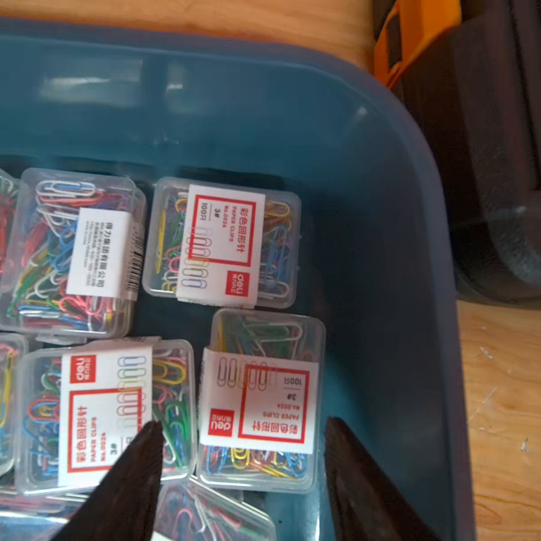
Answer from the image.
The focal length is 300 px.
[request] Is the teal storage tray near [387, 225] positioned to the left or right of the gripper in this frame? Use a full sentence.
[reply] In the photo, the teal storage tray near [387, 225] is found to the right of the gripper.
[request] How far forward of the tool tip is the teal storage tray near [387, 225], along the tool axis? Use a full sentence.
[reply] The along-axis distance from the fingertips to the teal storage tray near [387, 225] works out to 1.8 inches.
